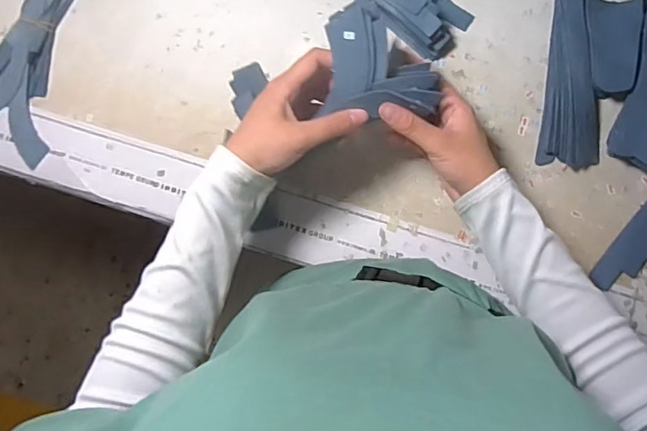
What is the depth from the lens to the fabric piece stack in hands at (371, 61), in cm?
39.0
